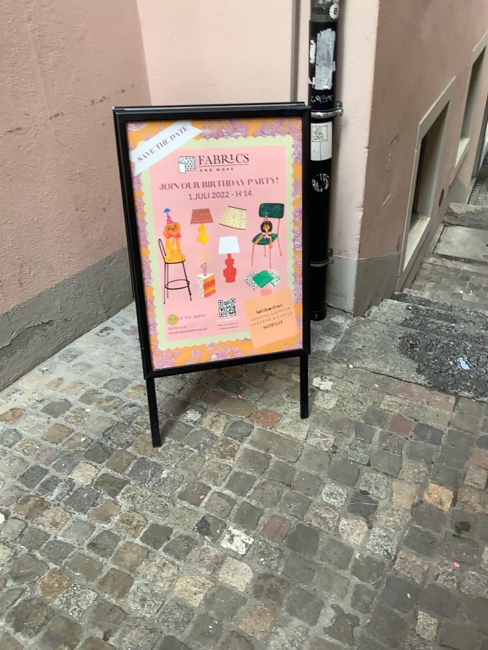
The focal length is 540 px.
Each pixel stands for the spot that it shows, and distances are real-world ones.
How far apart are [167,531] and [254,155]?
1.25m

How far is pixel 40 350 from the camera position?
2.34 m

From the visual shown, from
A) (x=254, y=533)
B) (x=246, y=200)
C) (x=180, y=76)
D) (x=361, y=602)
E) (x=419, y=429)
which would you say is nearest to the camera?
(x=361, y=602)

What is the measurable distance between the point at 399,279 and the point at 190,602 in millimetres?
2852

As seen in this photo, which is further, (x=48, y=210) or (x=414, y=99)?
(x=414, y=99)

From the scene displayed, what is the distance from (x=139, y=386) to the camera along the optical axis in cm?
228

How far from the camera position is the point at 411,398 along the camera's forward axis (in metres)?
2.27

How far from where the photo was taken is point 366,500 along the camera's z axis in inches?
70.8

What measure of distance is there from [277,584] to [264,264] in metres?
1.02

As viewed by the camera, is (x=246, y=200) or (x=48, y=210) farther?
(x=48, y=210)

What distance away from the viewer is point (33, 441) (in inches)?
78.2

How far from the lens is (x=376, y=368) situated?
2441 millimetres

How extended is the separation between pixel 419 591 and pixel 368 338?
1.31 m

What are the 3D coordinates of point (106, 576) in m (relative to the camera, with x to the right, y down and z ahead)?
(-0.39, 0.74, 1.55)

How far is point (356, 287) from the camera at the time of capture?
2.81 m

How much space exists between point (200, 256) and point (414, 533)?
3.71ft

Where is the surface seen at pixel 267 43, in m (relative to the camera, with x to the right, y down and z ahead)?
(0.10, -1.12, 2.20)

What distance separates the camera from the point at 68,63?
6.84 ft

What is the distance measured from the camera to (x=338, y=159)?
2346 millimetres

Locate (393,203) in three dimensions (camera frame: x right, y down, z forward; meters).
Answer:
(0.87, -0.66, 3.12)

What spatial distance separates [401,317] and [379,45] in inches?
52.5

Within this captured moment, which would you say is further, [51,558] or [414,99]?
[414,99]

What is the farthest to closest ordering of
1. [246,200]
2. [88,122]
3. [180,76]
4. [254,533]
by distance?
1. [180,76]
2. [88,122]
3. [246,200]
4. [254,533]
